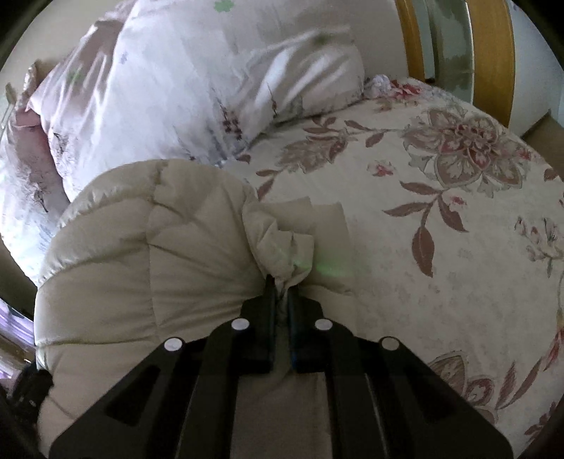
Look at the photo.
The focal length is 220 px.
Need depth of the surface at (245, 322) from the camera.
Answer:
About 7.8 cm
What's the camera depth reading for the surface at (317, 222)?
Answer:
About 13.2 cm
Depth-wise, which is further back, the surface at (256, 125) or the surface at (174, 99)?
Answer:
The surface at (256, 125)
What distance is the surface at (149, 90) from the camera at?
Answer:
About 17.0 cm
